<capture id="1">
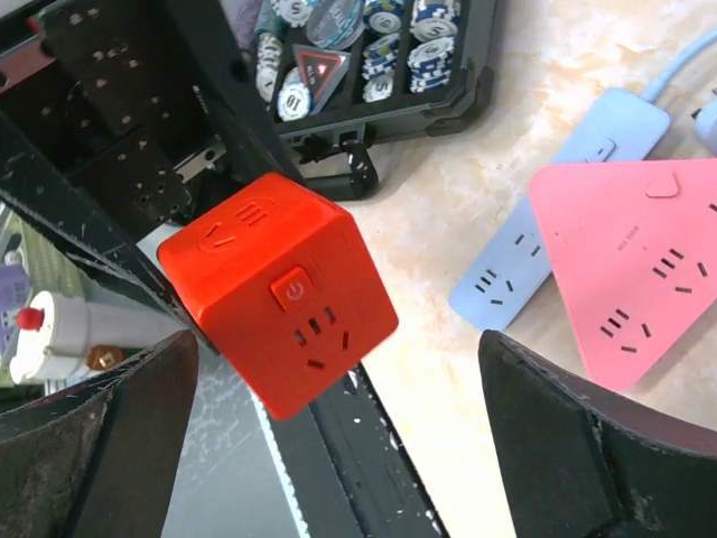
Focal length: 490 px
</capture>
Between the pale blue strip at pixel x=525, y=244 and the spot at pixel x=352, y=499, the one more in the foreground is the pale blue strip at pixel x=525, y=244.
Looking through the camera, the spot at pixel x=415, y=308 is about 15.7 in away.
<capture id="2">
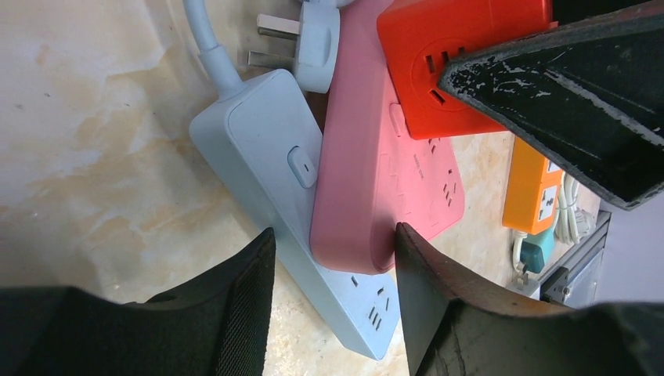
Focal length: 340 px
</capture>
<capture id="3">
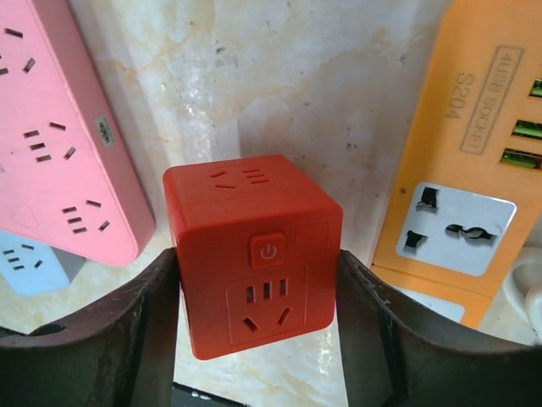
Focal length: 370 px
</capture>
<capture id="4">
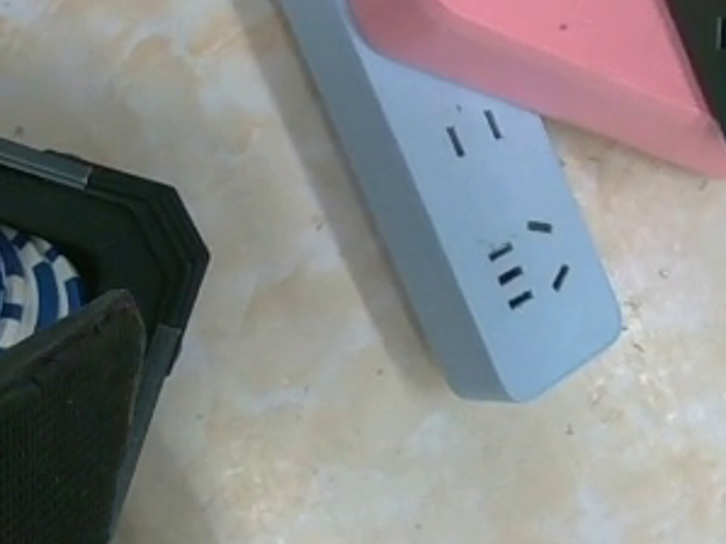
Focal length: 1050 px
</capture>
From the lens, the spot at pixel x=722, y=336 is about 11.9 in away.
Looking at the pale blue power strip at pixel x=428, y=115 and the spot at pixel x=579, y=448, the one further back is the spot at pixel x=579, y=448.
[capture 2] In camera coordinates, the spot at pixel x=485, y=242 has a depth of 13.3 in.
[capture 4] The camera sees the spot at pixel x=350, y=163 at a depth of 11.0 in.
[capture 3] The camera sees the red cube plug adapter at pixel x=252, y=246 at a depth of 4.8 in.
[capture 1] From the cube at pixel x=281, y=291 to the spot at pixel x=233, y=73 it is 3.8 in.
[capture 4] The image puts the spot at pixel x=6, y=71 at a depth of 10.4 in.
